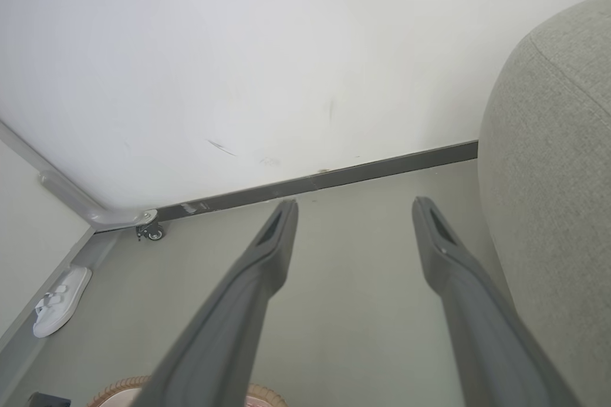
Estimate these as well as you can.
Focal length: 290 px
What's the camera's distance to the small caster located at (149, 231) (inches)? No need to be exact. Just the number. 30
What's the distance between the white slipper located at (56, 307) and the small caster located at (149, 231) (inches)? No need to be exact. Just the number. 10
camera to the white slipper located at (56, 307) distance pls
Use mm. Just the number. 656
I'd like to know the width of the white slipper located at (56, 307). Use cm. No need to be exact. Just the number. 7
